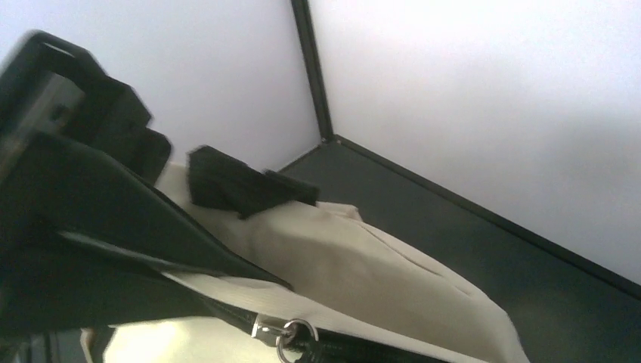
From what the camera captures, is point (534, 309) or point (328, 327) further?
point (534, 309)

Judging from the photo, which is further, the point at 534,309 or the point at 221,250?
the point at 534,309

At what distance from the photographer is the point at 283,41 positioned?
2.377ft

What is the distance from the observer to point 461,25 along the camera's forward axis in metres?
0.465

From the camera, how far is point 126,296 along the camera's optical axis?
84mm

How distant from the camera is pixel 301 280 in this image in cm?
13.6

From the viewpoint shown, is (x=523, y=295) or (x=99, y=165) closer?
(x=99, y=165)

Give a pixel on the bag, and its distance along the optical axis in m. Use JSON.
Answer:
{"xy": [363, 265], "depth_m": 0.134}

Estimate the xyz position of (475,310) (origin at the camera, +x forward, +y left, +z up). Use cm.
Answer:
(12.9, -6.3, -5.1)

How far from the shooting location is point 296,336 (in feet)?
0.282

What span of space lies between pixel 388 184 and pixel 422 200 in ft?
0.270

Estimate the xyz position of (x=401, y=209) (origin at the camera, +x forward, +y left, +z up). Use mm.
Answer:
(643, -167, -53)

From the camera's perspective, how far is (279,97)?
77.6cm

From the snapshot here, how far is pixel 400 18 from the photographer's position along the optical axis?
1.774ft

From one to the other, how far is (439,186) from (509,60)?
290 millimetres

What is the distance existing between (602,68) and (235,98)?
60.8cm

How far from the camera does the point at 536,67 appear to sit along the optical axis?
0.417 m

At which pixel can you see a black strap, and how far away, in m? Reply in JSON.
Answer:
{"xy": [242, 186], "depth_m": 0.143}

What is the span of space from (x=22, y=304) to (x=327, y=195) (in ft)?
2.154
